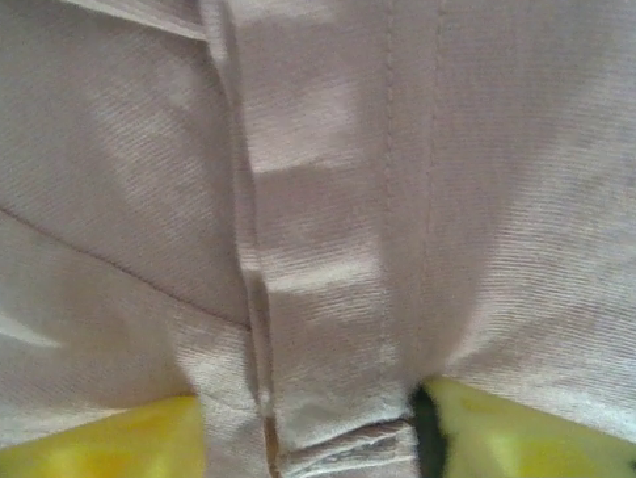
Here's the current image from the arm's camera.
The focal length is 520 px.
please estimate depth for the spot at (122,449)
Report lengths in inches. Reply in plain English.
2.8 inches.
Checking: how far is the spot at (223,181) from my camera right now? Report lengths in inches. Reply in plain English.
It's 3.4 inches away.
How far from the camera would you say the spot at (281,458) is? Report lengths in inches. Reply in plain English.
I'd estimate 4.2 inches.
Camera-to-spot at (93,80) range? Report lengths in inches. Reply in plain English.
Around 3.1 inches.
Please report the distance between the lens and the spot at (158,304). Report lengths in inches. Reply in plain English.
Looks like 3.6 inches.
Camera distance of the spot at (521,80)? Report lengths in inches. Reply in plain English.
Depth: 3.4 inches.
